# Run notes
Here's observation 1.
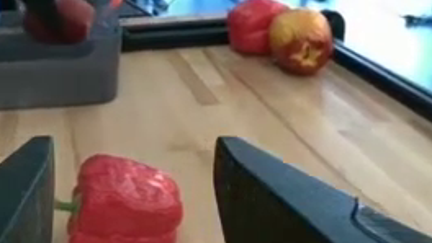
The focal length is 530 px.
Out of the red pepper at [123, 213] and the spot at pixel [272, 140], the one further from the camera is the spot at pixel [272, 140].
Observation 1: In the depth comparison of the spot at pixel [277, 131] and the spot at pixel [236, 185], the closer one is the spot at pixel [236, 185].
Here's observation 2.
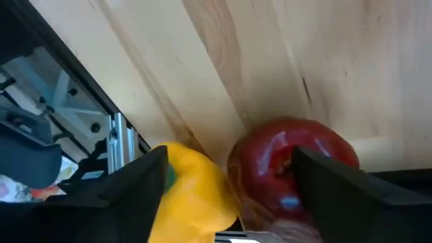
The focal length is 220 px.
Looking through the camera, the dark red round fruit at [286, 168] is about 11 centimeters away.
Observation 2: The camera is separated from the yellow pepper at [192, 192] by 12 centimeters.
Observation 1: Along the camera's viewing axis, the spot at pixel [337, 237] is 7 centimeters out.
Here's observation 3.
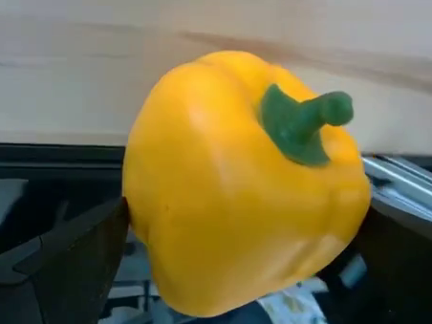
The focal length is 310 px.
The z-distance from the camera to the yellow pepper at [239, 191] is 7 centimeters.
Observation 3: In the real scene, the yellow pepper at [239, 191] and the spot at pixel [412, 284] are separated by 5 centimeters, point to point.
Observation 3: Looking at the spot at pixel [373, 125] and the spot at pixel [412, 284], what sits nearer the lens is the spot at pixel [412, 284].
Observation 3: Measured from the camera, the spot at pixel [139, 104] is 11 centimeters away.
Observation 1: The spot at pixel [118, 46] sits 58 centimeters from the camera.
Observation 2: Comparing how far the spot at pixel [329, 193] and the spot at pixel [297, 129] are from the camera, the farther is the spot at pixel [297, 129].
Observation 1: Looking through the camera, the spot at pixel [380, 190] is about 47 centimeters away.
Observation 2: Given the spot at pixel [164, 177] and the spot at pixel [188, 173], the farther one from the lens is the spot at pixel [188, 173].
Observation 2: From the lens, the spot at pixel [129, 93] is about 17 centimeters away.
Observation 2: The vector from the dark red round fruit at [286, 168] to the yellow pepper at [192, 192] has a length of 5 centimeters.
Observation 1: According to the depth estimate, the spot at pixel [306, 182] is 9 centimeters from the camera.
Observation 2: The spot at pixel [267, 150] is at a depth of 11 centimeters.
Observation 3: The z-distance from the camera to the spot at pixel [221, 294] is 9 centimeters.
